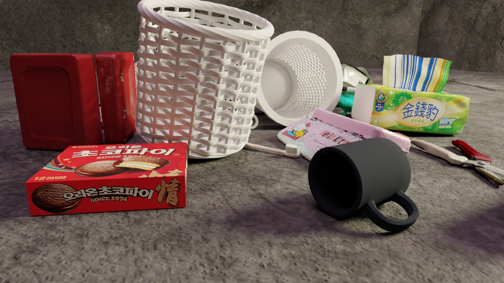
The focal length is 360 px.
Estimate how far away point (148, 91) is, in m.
0.792
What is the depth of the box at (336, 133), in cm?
59.0
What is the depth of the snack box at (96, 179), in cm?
42.8
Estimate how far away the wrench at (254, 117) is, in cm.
72.3
